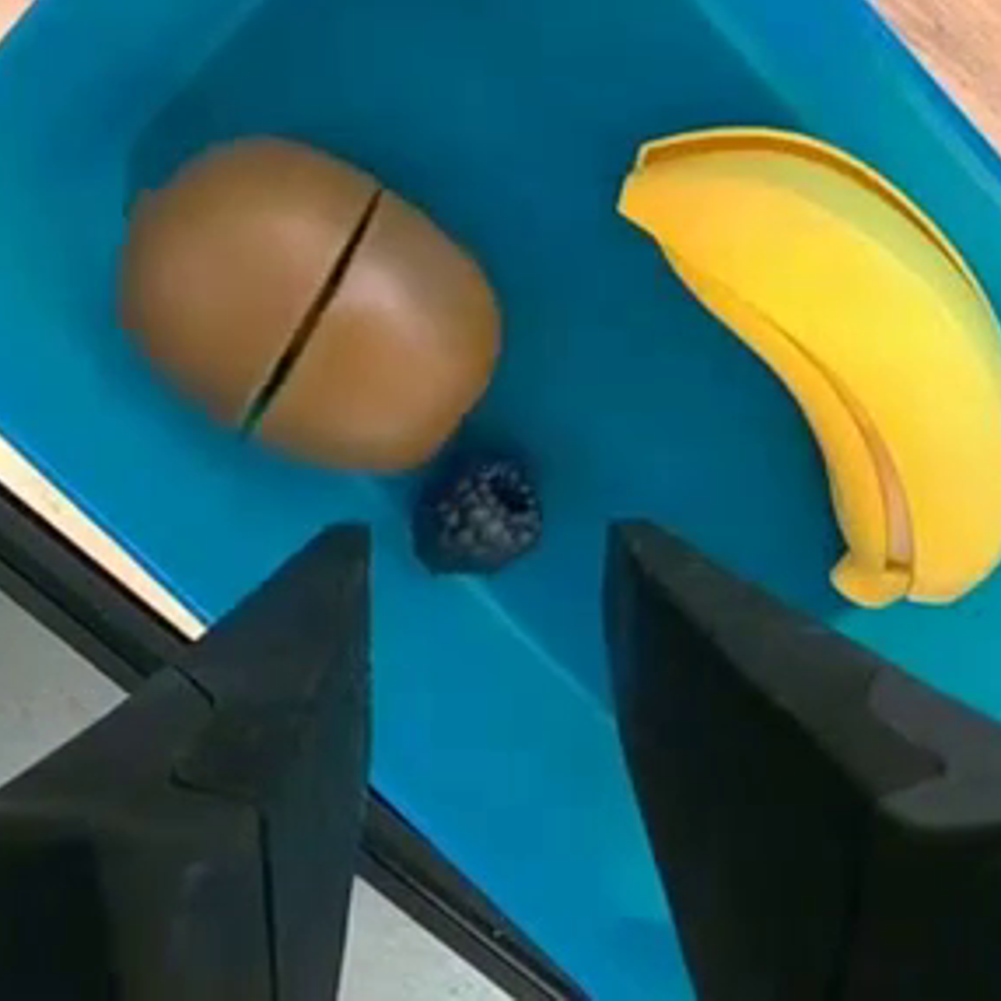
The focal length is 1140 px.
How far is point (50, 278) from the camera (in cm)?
19.4
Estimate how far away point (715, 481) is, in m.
0.223
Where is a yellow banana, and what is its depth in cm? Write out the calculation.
Pixel: (820, 267)
Edge pixels: (732, 129), (986, 573)
Size in the image = √((986 − 732)² + (573 − 129)²) = 512 px
Physical size ≈ 8.6 cm
Distance from the camera = focal length × physical size / size in the image = 1140 × 8.6 / 512 = 19.1 cm
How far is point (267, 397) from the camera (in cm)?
18.4
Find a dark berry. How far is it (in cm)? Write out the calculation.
Pixel: (481, 516)
Edge pixels: (414, 514), (540, 514)
Size in the image = 540 − 414 = 126 px
Physical size ≈ 2.4 cm
Distance from the camera = focal length × physical size / size in the image = 1140 × 2.4 / 126 = 21.7 cm
